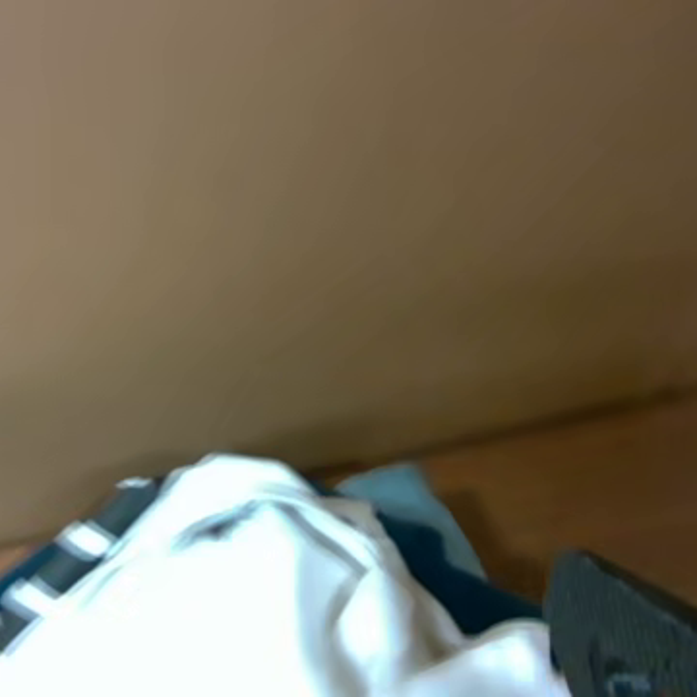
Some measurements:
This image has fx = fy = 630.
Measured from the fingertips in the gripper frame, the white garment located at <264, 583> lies 2 millimeters right, 74 millimeters down and 72 millimeters forward.
